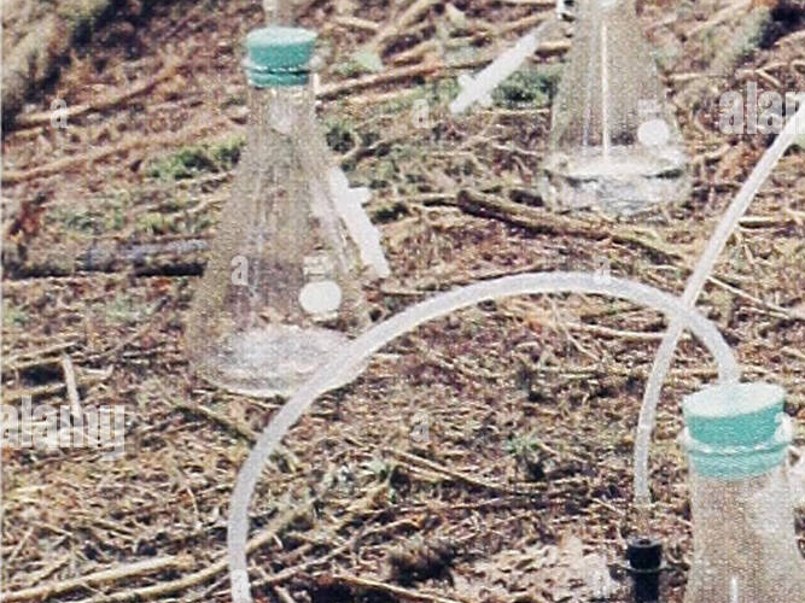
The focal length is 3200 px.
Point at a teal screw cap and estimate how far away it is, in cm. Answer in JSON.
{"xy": [735, 428], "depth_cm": 162.7}
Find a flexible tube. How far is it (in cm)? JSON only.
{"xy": [407, 325], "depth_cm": 171.6}
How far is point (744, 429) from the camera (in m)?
1.63
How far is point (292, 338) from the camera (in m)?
1.97
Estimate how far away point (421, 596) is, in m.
1.83
